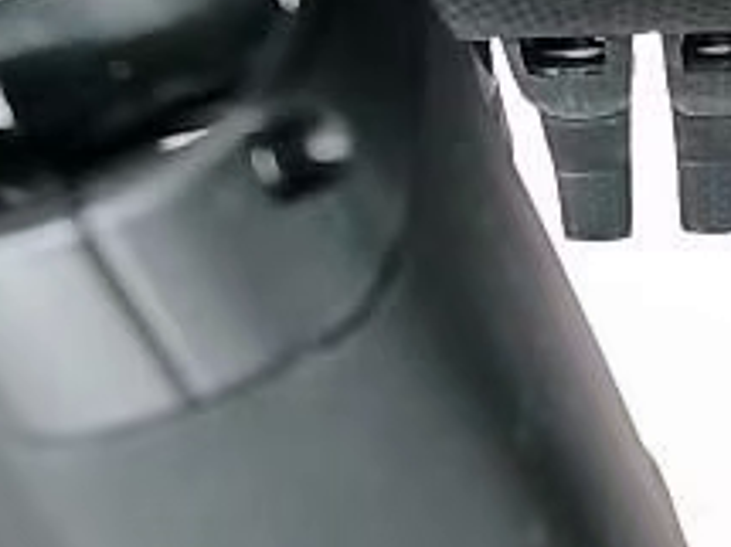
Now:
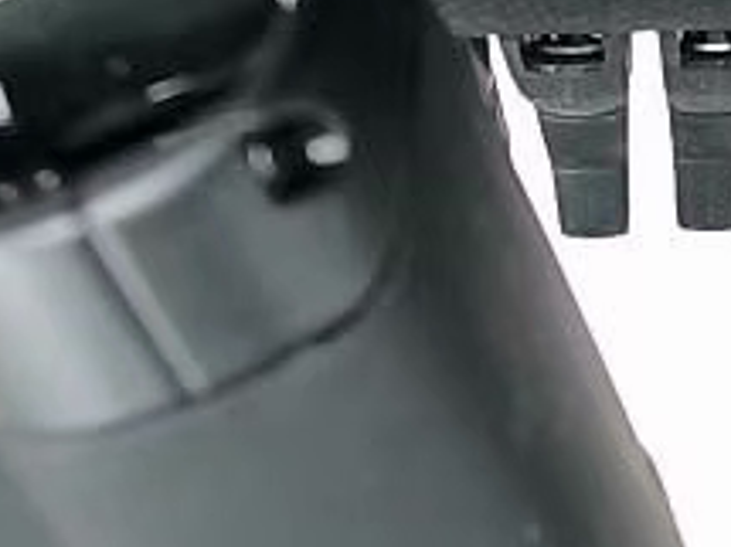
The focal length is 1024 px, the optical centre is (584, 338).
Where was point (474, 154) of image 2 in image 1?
on the gripper
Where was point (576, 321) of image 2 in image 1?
on the gripper
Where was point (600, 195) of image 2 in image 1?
on the gripper
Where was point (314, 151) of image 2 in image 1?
on the gripper
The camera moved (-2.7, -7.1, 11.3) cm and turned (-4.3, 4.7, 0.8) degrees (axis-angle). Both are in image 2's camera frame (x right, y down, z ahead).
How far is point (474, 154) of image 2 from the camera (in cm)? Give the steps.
Match in image 1: it moves with the camera, so can't triangulate
Estimated depth ≈ 6.6 cm
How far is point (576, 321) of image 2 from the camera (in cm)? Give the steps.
Match in image 1: it moves with the camera, so can't triangulate
Estimated depth ≈ 7.5 cm
